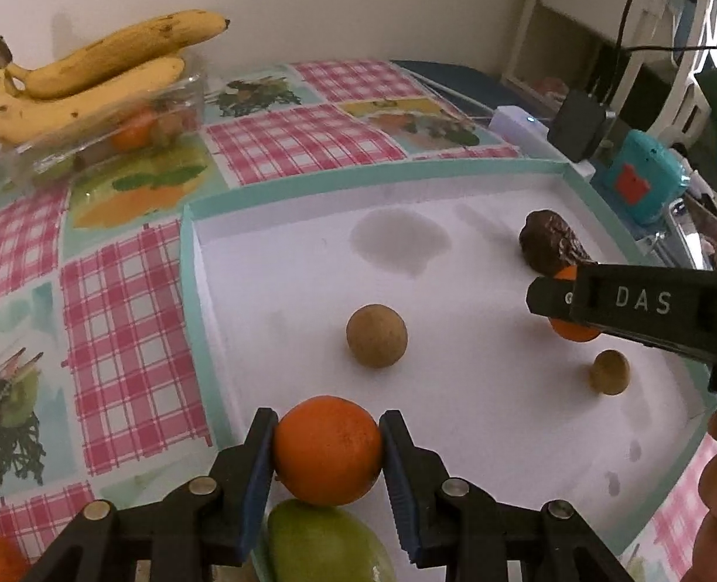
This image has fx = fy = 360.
Input: By how much does the camera's distance to the spot at pixel (523, 275) exceed its distance to the spot at pixel (146, 292)? In centimeters, please. A rough figure will do.
Output: 4 centimetres
Input: Who's closer to the camera, the spot at pixel (310, 242) or the spot at pixel (399, 345)?
Output: the spot at pixel (399, 345)
Input: How far is the spot at pixel (28, 269) from where the picture was taken? In centimeters, please. A rough figure will do.
Output: 15 centimetres
Input: I want to know how far the spot at pixel (428, 320) is from the camera. In centimeters, please. A rough figure will do.
Output: 17 centimetres
Input: please estimate depth for the spot at pixel (373, 293)
In centimeters, please. A rough figure will do.
Output: 18 centimetres
